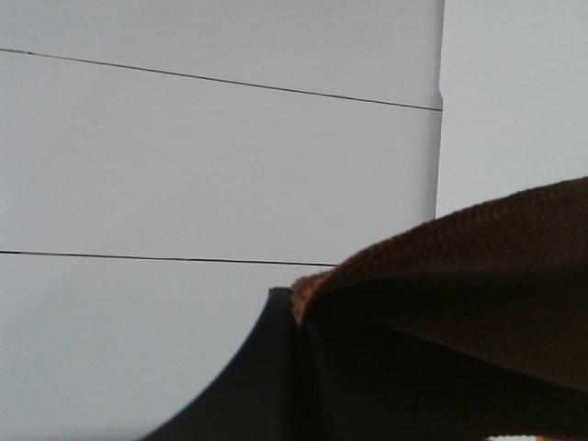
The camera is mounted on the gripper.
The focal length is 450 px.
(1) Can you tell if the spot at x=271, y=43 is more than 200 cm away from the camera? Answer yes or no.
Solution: no
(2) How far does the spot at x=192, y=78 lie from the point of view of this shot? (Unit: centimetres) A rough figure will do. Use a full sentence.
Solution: Measured from the camera, the spot at x=192, y=78 is 102 cm away.
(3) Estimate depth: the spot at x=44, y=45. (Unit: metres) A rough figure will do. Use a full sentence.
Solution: The estimated depth of the spot at x=44, y=45 from the camera is 0.94 m.
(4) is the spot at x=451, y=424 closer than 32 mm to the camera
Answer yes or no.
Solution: no
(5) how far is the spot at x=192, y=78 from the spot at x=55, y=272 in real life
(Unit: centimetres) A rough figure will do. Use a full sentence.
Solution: In the real scene, the spot at x=55, y=272 and the spot at x=192, y=78 are separated by 50 cm, point to point.
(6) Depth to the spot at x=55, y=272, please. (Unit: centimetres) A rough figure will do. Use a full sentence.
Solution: The estimated depth of the spot at x=55, y=272 from the camera is 95 cm.
